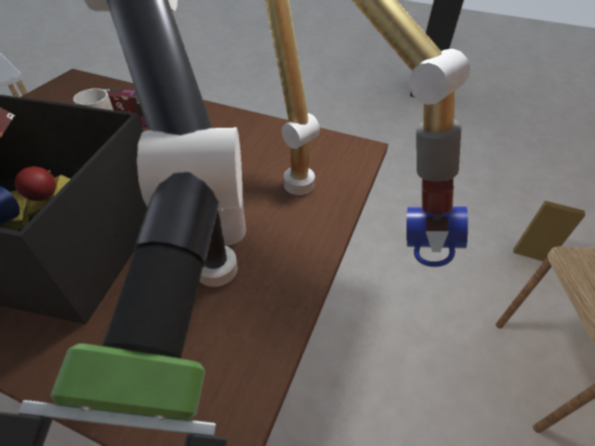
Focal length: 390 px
### I need to know which is nearer the camera, pixel column 302, row 435 or pixel column 76, row 134. Tell me briefly.
Should be pixel column 76, row 134.

### Compared with pixel column 589, row 182, is the mug at column 420, row 237 farther from the camera?
No.

### Is pixel column 43, row 164 less than 60 inches away from where the picture was taken?
Yes.

### In this picture, how far from the camera is pixel column 112, row 248? (in inches) Round it. Tell me briefly.
Around 27 inches.

### Can you tell how far pixel column 340, row 255 is from the camera? (in inches) Round it. Tell me briefly.
30 inches.

### What's the range from the camera to pixel column 81, row 160? (in inches) Round it. Tell me briefly.
Estimated at 31 inches.

